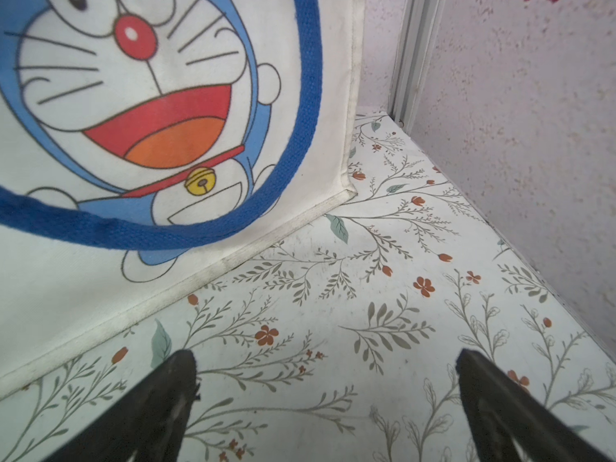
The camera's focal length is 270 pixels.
delta to the canvas bag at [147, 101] (gripper frame): 9.3 centimeters to the left / 7.2 centimeters up / 8.5 centimeters forward
